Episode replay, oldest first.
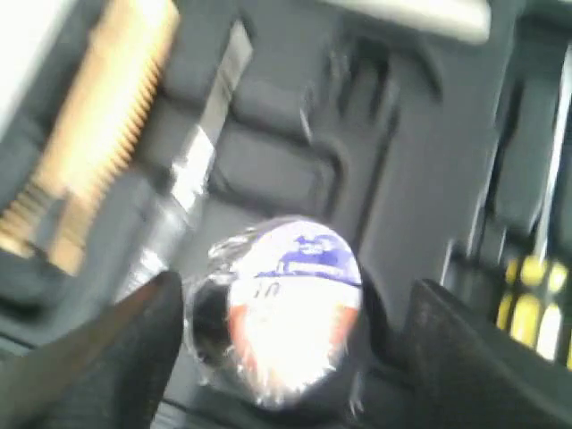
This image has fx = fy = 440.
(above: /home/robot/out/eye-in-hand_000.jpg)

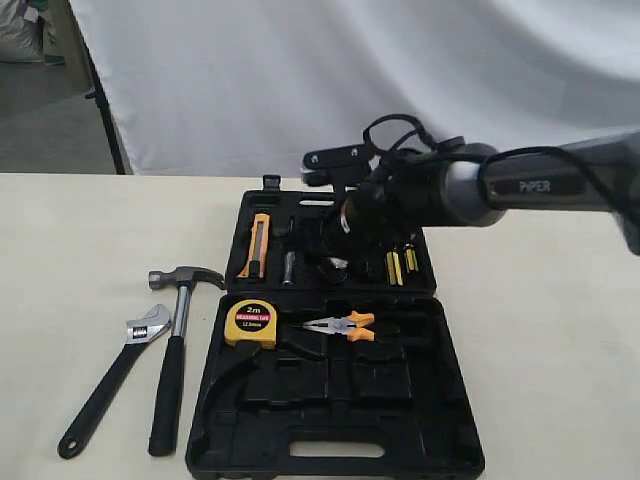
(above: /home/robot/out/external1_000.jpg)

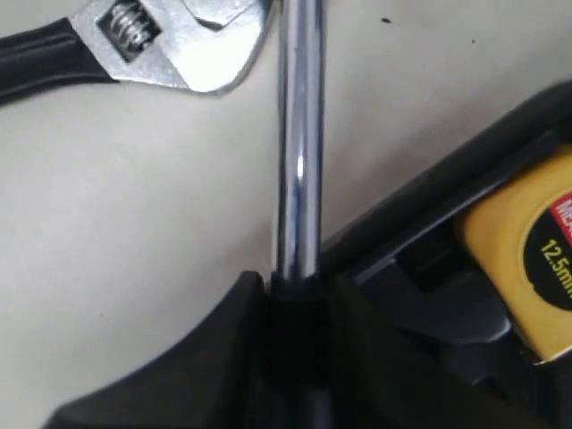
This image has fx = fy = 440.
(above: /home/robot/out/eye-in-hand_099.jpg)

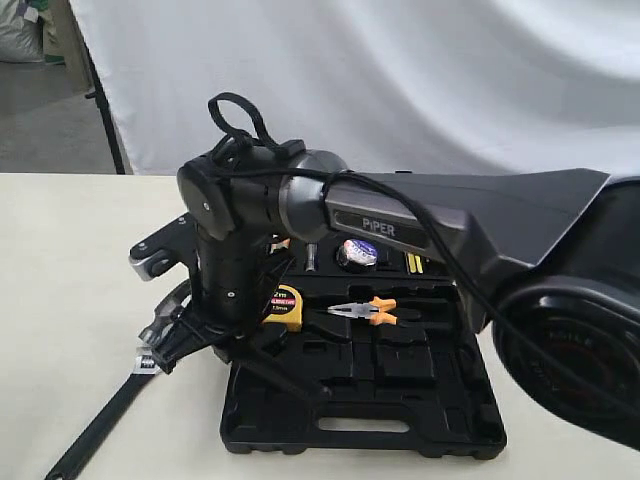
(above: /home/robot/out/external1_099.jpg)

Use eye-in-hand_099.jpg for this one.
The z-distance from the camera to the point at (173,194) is 0.155 metres.
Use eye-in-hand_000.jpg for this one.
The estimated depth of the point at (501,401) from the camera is 0.068 metres.
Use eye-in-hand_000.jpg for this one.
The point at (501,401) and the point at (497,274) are 0.122 metres apart.
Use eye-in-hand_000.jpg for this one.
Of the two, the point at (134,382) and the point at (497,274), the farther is the point at (497,274).
